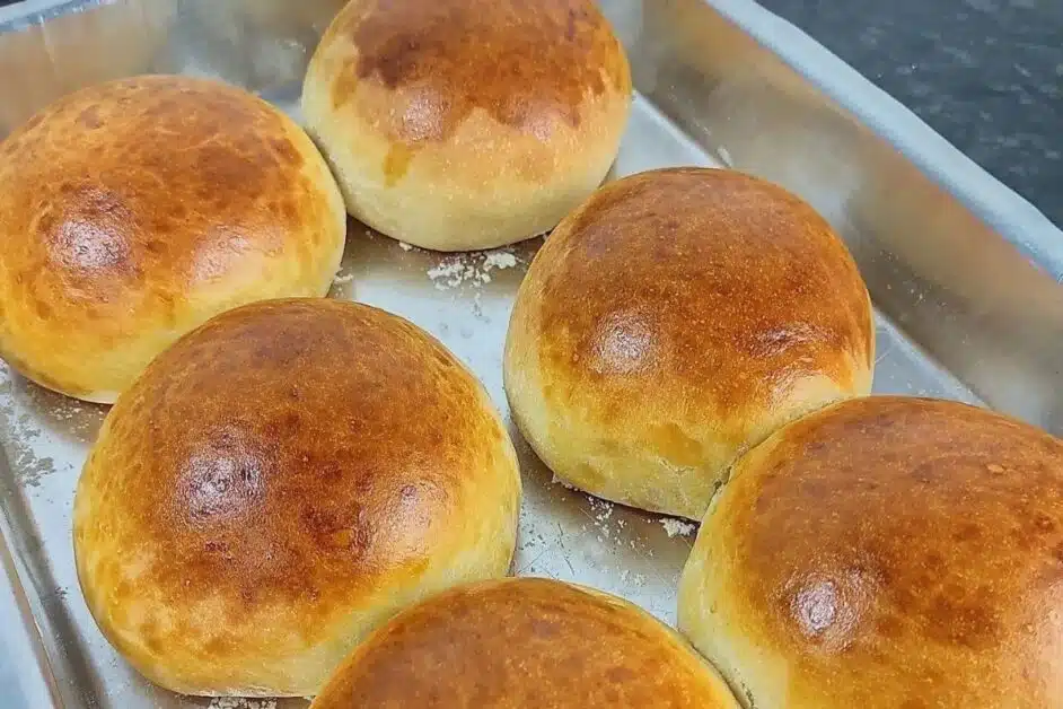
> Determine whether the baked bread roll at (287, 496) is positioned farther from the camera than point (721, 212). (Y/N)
N.
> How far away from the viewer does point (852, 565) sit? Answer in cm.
31.7
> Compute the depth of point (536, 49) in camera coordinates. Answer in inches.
17.5
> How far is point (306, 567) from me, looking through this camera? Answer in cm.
33.3
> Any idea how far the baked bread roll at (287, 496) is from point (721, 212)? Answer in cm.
13.1
